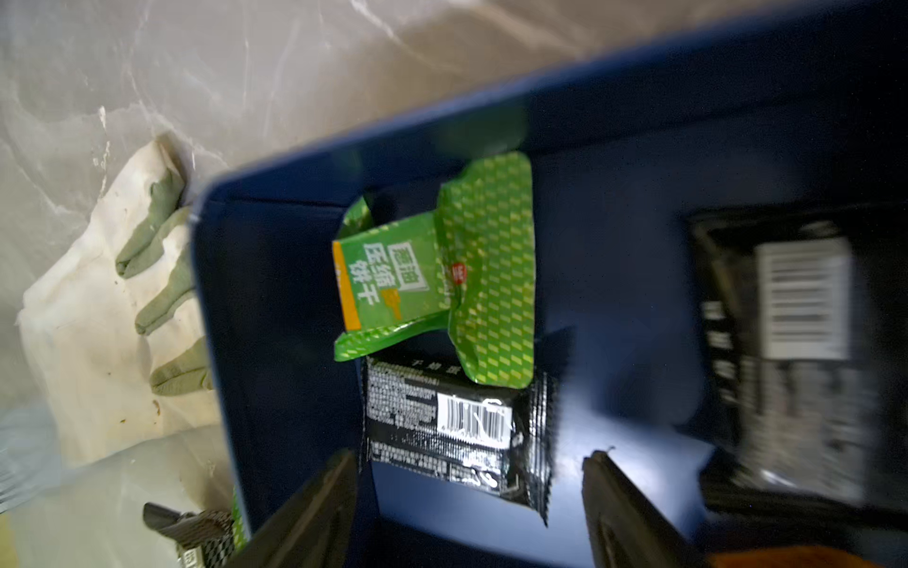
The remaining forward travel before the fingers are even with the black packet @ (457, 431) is 0.019m.
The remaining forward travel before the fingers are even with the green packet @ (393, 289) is 0.034m.
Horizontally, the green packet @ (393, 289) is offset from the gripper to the left.
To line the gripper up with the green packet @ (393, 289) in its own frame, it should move 0.023m left and 0.038m up.
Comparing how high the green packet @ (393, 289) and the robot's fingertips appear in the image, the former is higher.
